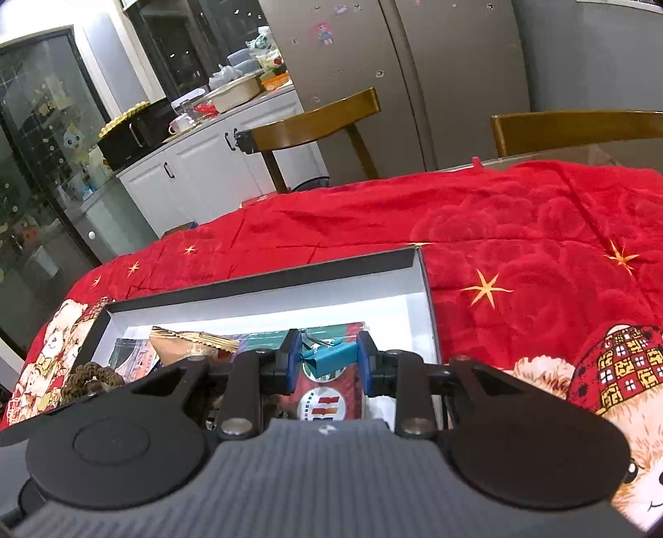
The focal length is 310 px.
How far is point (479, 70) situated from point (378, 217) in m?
1.09

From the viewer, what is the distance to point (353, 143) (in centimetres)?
93.9

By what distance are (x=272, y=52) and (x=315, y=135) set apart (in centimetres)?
107.6

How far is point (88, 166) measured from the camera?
1678 millimetres

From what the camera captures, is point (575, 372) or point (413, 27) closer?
point (575, 372)

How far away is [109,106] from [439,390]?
283.5cm

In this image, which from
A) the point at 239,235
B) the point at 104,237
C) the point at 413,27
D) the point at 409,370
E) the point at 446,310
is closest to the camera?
the point at 409,370

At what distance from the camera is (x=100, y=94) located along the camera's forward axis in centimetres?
174.3

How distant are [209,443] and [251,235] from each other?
1.033 ft

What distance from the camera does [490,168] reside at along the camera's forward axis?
298 millimetres

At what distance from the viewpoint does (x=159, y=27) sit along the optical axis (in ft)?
5.07

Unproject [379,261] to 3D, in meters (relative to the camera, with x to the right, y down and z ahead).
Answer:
(0.033, -0.001, 0.197)

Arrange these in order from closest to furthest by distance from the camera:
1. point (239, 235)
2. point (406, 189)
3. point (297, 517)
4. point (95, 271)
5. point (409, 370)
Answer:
1. point (297, 517)
2. point (409, 370)
3. point (406, 189)
4. point (239, 235)
5. point (95, 271)

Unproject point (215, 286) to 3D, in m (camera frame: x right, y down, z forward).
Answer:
(-0.087, 0.018, 0.233)

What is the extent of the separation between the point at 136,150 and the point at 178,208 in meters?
0.52

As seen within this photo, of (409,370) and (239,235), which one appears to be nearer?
(409,370)

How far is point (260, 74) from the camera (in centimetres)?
156.1

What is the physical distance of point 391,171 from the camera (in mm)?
1257

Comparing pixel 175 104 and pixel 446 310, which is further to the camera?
pixel 175 104

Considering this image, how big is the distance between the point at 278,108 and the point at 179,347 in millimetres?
1574

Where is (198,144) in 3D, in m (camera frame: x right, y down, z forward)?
(-0.764, -0.709, 1.637)

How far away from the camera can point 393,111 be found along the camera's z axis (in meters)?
1.09

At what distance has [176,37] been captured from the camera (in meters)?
1.61
